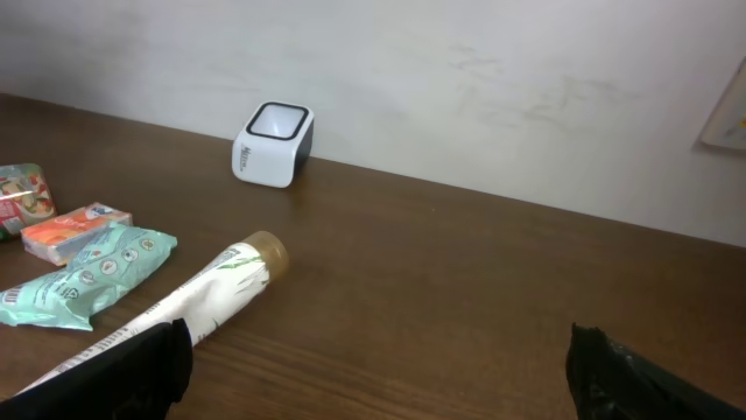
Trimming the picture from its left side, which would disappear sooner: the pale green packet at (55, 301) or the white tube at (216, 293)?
The pale green packet.
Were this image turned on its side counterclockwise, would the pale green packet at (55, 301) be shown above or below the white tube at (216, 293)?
Below.
